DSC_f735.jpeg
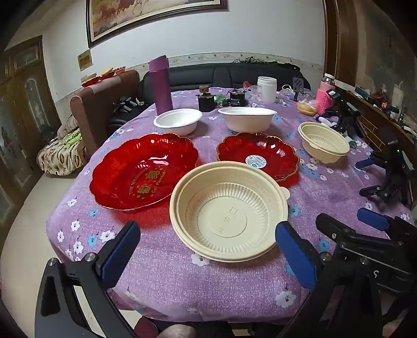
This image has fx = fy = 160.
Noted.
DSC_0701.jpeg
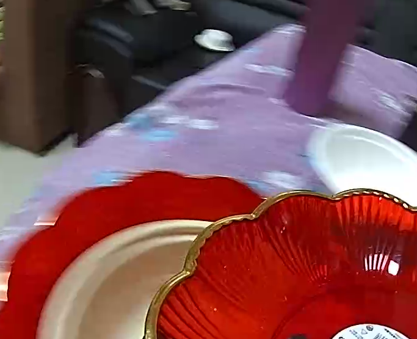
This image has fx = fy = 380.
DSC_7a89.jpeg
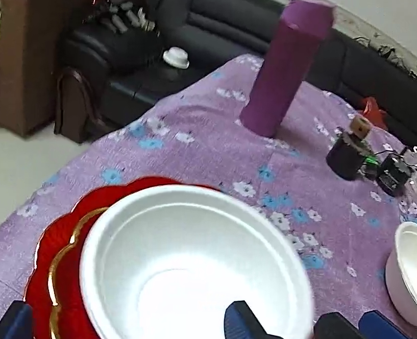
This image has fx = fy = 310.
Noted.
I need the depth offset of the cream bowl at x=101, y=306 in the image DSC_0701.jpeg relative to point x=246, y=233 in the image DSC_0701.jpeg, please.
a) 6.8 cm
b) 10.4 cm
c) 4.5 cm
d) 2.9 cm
d

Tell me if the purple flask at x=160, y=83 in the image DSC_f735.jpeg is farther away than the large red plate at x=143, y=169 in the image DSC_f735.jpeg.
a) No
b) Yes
b

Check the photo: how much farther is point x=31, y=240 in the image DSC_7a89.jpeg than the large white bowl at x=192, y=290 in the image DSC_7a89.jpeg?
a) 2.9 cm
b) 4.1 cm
a

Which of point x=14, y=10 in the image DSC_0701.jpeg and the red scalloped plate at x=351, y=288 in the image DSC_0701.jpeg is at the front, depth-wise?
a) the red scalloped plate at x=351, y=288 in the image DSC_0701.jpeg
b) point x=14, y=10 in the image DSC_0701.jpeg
a

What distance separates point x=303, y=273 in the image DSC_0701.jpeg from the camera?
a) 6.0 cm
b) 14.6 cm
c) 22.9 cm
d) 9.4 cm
b

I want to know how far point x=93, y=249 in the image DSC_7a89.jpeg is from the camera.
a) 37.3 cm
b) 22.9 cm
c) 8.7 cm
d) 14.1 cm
d

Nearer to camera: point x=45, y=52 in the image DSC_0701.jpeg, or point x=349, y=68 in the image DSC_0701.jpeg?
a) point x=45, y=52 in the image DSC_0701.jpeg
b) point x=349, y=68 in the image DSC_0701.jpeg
b

